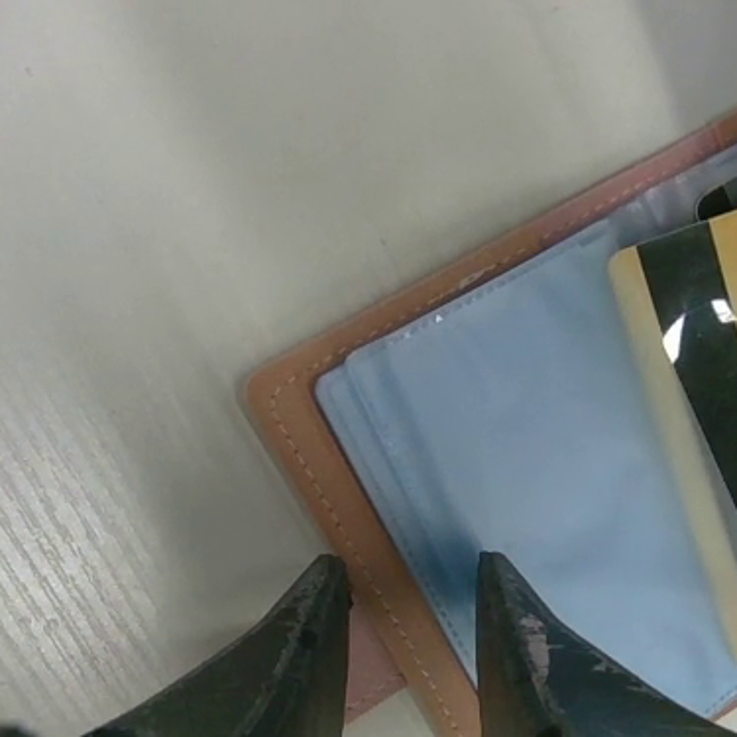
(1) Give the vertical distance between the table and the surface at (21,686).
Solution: Approx. 0.0cm.
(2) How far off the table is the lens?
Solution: Approx. 15.1cm.
